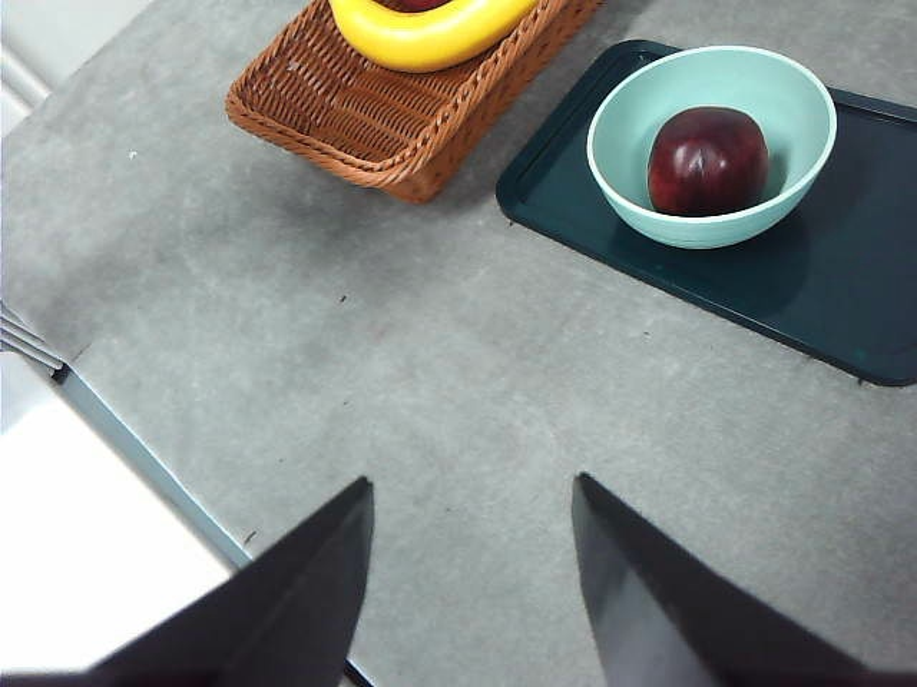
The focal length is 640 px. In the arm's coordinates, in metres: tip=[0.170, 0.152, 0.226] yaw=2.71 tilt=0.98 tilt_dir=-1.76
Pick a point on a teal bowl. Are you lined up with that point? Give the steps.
Teal bowl: pixel (619, 112)
Spot straight below the gripper: (623, 645)
Gap right in the image ≈ 0.039 m
Gap up in the image ≈ 0.269 m
Image right, in the arm's axes = (cos(yaw), sin(yaw)) = (cos(2.71), sin(2.71)) = (-0.908, 0.418)
Image up, in the arm's axes = (-sin(yaw), cos(yaw)) = (-0.418, -0.908)
Move = gap right × image right + gap up × image up = 0.039 × (-0.908, 0.418) + 0.269 × (-0.418, -0.908) = (-0.148, -0.228) m
Goal = tip + move = (0.170, 0.152) + (-0.148, -0.228) = (0.022, -0.076) m
Distance to move = √((-0.148)² + (-0.228)²) = 0.272 m
Lined up (within 0.02 m)? 0.272 ≥ 0.02, so no
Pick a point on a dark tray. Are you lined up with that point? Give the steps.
Dark tray: pixel (844, 271)
Spot straight below the gripper: (623, 645)
Gap right in the image ≈ 0.135 m
Gap up in the image ≈ 0.171 m
Image right, in the arm's axes = (cos(yaw), sin(yaw)) = (cos(2.71), sin(2.71)) = (-0.908, 0.418)
Image up, in the arm's axes = (-sin(yaw), cos(yaw)) = (-0.418, -0.908)
Move = gap right × image right + gap up × image up = 0.135 × (-0.908, 0.418) + 0.171 × (-0.418, -0.908) = (-0.194, -0.099) m
Goal = tip + move = (0.170, 0.152) + (-0.194, -0.099) = (-0.024, 0.053) m
Distance to move = √((-0.194)² + (-0.099)²) = 0.218 m
Lined up (within 0.02 m)? 0.218 ≥ 0.02, so no
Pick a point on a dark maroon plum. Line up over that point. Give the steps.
Dark maroon plum: pixel (709, 161)
Spot straight below the gripper: (623, 645)
Gap right in the image ≈ 0.077 m
Gap up in the image ≈ 0.212 m
Image right, in the arm's axes = (cos(yaw), sin(yaw)) = (cos(2.71), sin(2.71)) = (-0.908, 0.418)
Image up, in the arm's axes = (-sin(yaw), cos(yaw)) = (-0.418, -0.908)
Move = gap right × image right + gap up × image up = 0.077 × (-0.908, 0.418) + 0.212 × (-0.418, -0.908) = (-0.159, -0.160) m
Goal = tip + move = (0.170, 0.152) + (-0.159, -0.160) = (0.011, -0.008) m
Distance to move = √((-0.159)² + (-0.160)²) = 0.226 m
Already lined up (within 0.02 m)? 0.226 ≥ 0.02, so no
